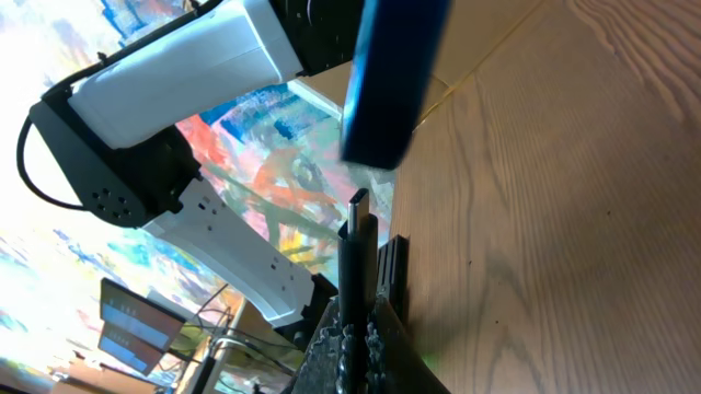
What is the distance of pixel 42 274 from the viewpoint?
1.83m

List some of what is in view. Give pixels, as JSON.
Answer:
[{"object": "connector", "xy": [358, 236]}]

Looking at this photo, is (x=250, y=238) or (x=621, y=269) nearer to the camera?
(x=621, y=269)

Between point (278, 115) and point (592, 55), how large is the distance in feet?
2.35

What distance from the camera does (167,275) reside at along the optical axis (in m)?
1.63

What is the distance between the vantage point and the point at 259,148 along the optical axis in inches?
41.73

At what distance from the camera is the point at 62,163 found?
0.28 meters

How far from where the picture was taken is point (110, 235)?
150.4 cm

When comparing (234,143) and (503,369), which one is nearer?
(503,369)

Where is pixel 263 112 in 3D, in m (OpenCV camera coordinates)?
(-0.228, -0.227, 0.968)

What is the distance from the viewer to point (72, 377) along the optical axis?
275.4 centimetres

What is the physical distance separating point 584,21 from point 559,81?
112 millimetres

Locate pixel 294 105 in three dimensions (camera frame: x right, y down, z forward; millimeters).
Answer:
(-139, -237, 938)

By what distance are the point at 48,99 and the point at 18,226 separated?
184.5cm

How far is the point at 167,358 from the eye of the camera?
2.06 m

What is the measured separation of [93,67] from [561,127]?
1.608ft

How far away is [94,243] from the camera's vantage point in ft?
5.13

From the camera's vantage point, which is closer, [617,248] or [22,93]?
[617,248]
